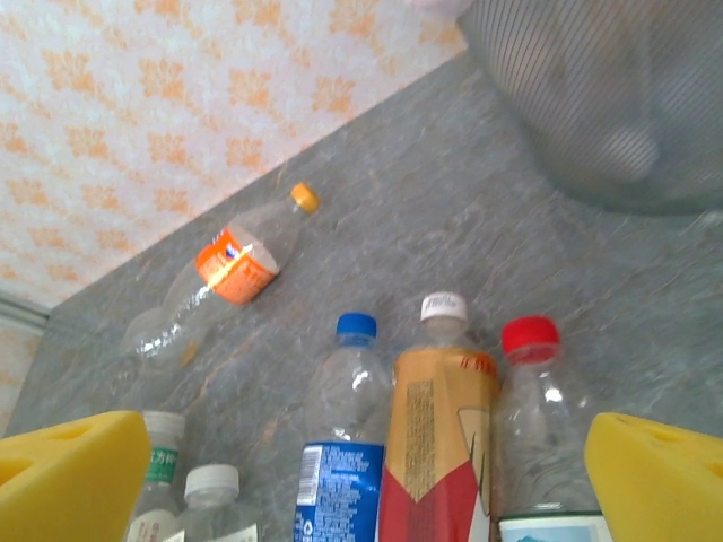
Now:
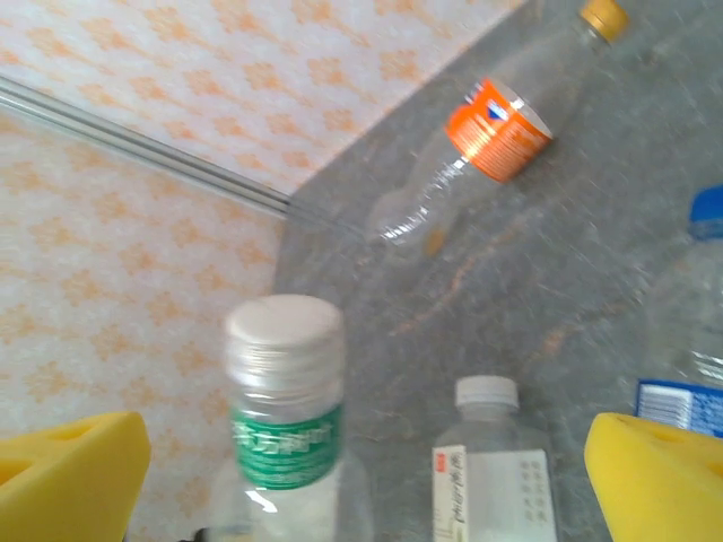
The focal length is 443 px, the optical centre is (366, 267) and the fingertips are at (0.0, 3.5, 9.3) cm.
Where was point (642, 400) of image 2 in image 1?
[302, 460]
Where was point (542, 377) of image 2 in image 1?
[260, 462]
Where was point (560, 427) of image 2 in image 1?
[270, 501]
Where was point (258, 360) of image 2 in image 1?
out of view
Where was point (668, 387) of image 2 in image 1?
[313, 446]
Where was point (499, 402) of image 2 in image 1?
[221, 487]
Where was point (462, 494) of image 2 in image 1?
out of view
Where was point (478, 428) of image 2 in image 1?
[201, 513]
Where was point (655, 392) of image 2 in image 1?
[308, 451]
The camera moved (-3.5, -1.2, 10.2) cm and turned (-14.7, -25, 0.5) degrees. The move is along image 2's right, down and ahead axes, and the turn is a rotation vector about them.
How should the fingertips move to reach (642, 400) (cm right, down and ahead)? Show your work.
Match in image 1: (302, 460)
Lens distortion: small
Corrected for the turn = (302, 460) rotated by (14.7, 25, -0.5) degrees = (499, 338)
Disparity in x = 499 - 642 = -143 px
Pixels from centre = 499 - 366 = 133 px
Depth = (focal length * move right - pixels from centre * move ahead) / disparity = (443 * (-3.5) - 133 * 10.2) / (-143) = (-1550.5 - 1356.6) / (-143) = -2907.1 / (-143) = 20.3 cm
Right of the camera ≈ 12.8 cm
Down from the camera ≈ 6.2 cm
From the fingertips = (right, down, depth) - fingertips = (12.8, 6.2, 20.3) - (0.0, 3.5, 9.3) = (12.8, 2.7, 11.0) cm
Between the fingers? no
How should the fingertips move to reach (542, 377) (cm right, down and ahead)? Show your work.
Match in image 1: (260, 462)
Lens distortion: small
Corrected for the turn = (260, 462) rotated by (14.7, 25, -0.5) degrees = (459, 335)
Disparity in x = 459 - 542 = -83 px
Pixels from centre = 459 - 366 = 93 px
Depth = (focal length * move right - pixels from centre * move ahead) / disparity = (443 * (-3.5) - 93 * 10.2) / (-83) = (-1550.5 - 948.6) / (-83) = -2499.1 / (-83) = 30.1 cm
Right of the camera ≈ 12.1 cm
Down from the camera ≈ 7.6 cm
From the fingertips = (right, down, depth) - fingertips = (12.1, 7.6, 30.1) - (0.0, 3.5, 9.3) = (12.1, 4.1, 20.8) cm
Between the fingers? no
